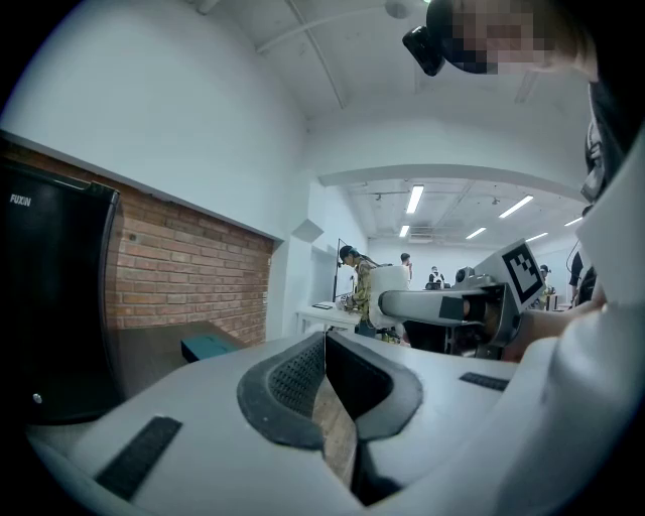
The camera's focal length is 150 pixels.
Which one's nearer, the point at column 304, row 149 or the blue box? Write 'none' for anything that's not in the picture. -> The blue box
How far is the point at column 306, row 314 from me, looking through this camera? -> 1.38 m
Not the pixel distance, the real one: how far is the point at column 421, row 214 from the point at column 213, row 236? -> 4.87 m
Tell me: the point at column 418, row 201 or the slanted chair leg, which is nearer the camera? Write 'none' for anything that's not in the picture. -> none
